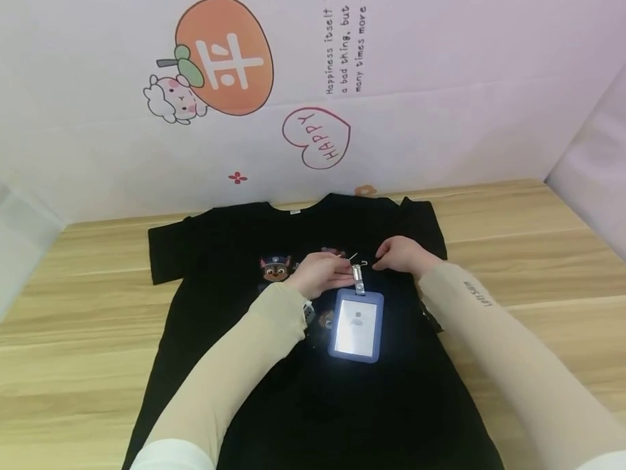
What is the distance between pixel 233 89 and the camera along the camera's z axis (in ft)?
1.530

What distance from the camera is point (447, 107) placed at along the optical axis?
0.533 m

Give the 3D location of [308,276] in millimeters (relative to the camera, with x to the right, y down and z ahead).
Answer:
(-6, 62, 438)

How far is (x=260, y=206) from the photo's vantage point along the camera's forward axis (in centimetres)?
67.5

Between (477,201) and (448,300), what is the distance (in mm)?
363

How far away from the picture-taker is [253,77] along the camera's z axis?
45.4 centimetres

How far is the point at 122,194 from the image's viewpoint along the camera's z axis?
62.8cm

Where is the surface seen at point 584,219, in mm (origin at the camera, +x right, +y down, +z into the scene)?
(483, -31, 606)

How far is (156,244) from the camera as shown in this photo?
61.5 centimetres

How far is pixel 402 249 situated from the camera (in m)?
0.463

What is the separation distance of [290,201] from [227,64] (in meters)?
0.303

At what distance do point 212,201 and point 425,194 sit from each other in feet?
1.415

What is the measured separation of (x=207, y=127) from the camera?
1.712 ft

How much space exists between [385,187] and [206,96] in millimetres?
378

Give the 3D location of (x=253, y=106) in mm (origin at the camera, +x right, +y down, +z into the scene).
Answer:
(-90, -215, 490)

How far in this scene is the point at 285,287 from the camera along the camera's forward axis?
41.6 centimetres
